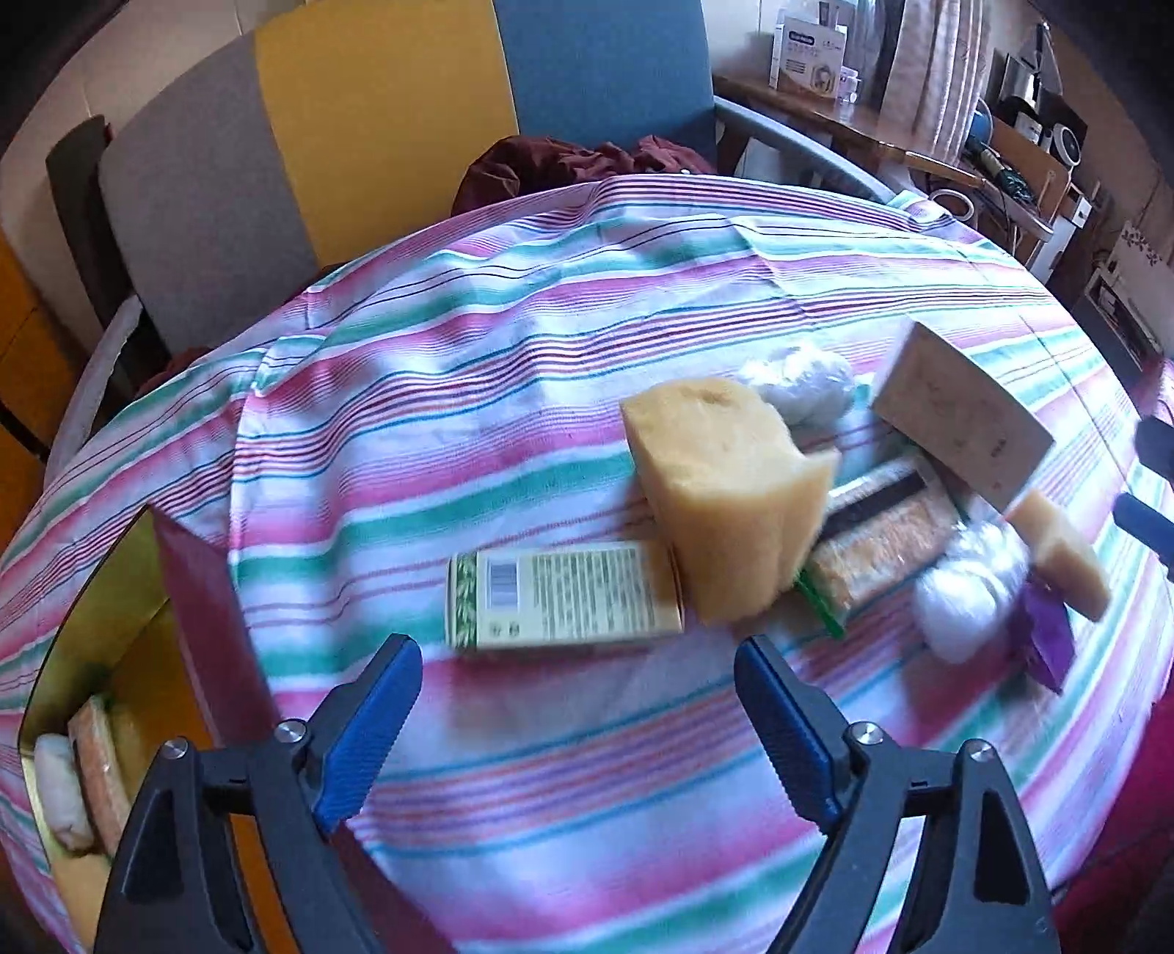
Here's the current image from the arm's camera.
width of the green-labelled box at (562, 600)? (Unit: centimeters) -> 3.0 centimeters
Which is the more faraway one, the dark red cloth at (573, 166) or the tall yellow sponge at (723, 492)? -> The dark red cloth
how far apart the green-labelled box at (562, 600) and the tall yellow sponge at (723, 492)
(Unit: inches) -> 2.2 inches
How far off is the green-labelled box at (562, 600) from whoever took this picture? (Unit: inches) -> 5.2 inches
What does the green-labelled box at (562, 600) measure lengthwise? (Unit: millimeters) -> 70 millimeters
